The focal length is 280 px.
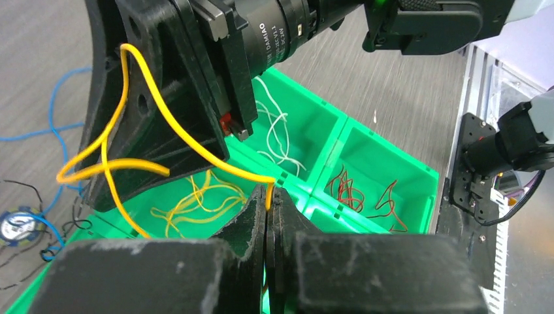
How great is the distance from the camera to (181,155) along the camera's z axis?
16.3 cm

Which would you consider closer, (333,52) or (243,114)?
(243,114)

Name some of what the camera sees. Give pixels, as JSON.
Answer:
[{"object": "yellow cable", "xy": [130, 164]}]

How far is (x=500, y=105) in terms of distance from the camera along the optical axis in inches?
22.74

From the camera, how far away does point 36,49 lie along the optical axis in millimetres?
353

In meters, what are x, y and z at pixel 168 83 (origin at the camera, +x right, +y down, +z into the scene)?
(-0.046, -0.031, 0.119)

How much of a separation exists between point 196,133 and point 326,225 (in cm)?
20.8

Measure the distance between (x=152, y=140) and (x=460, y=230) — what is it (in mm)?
475

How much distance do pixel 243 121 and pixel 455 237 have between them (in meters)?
0.428

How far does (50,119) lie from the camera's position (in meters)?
0.327

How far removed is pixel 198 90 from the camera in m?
0.121

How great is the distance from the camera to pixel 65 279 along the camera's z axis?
0.031 m

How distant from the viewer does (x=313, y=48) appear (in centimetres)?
49.2

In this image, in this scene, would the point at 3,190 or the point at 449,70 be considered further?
the point at 449,70

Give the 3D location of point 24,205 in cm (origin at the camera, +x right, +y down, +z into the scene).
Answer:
(-26.3, 4.9, 29.1)

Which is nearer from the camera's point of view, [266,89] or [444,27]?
[444,27]

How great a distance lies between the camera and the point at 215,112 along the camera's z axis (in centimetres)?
14.3

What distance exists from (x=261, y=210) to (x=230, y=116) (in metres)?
0.070
